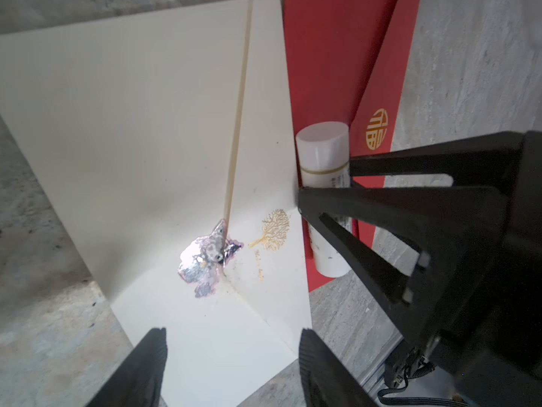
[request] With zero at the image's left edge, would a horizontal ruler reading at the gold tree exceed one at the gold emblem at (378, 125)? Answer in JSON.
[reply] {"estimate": "no"}
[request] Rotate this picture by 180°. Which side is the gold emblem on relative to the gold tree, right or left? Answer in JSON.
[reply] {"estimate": "left"}
